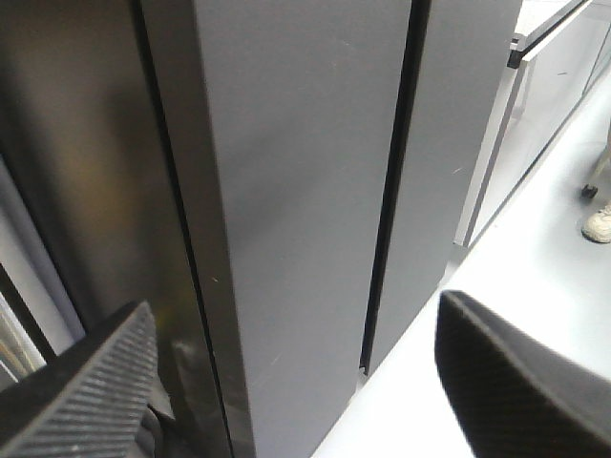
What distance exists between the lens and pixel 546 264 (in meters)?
1.583

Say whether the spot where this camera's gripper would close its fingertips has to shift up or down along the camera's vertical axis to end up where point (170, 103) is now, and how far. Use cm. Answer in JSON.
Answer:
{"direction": "up", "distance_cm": 13.0}

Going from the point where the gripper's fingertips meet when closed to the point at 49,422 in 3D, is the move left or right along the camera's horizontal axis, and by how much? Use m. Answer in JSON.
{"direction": "left", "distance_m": 0.035}

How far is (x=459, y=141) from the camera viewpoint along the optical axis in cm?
105.3

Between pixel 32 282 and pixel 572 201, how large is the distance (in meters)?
1.798

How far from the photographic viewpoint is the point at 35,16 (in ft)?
1.746

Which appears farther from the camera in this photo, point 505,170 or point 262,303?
point 505,170

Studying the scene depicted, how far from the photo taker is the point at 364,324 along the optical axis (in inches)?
42.25

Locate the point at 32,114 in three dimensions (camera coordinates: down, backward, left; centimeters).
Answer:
(-13.8, -70.1, 38.5)

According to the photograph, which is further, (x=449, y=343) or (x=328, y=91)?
(x=328, y=91)

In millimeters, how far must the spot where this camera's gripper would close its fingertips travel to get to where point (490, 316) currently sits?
171

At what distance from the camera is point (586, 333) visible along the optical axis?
1393mm

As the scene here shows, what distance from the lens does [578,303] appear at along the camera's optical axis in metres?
1.468

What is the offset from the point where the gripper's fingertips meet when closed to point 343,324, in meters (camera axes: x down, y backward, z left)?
(0.204, -0.832, -0.097)

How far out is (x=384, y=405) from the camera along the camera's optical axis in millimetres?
1295

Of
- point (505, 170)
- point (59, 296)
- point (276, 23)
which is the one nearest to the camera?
point (276, 23)

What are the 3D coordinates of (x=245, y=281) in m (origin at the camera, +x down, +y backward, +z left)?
(0.092, -0.589, 0.061)

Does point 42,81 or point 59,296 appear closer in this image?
point 42,81

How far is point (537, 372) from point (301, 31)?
0.443 meters

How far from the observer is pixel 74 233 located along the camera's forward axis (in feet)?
2.882

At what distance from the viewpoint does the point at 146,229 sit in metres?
0.642

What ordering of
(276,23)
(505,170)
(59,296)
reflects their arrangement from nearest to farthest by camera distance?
(276,23), (59,296), (505,170)

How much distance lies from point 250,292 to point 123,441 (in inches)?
20.57

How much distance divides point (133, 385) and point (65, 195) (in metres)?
0.784

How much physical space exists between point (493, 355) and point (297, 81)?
1.465 feet

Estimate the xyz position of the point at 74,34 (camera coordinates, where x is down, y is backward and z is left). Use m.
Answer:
(-0.181, -0.495, 0.228)

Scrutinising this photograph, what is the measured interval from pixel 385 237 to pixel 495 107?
0.535m
